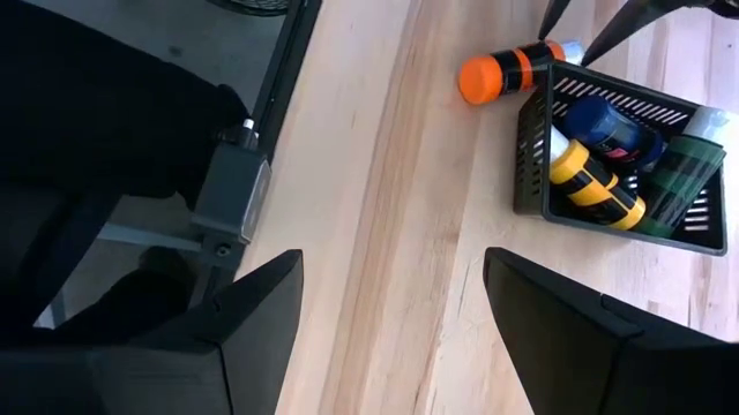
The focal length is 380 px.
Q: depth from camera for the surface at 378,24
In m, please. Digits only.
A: 0.281
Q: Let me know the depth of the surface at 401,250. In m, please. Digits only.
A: 0.259
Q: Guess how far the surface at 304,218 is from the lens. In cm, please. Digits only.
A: 24.6
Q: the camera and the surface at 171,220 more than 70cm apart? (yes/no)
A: Yes.
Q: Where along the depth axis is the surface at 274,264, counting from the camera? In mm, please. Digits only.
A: 95
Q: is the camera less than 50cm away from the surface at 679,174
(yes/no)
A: Yes.
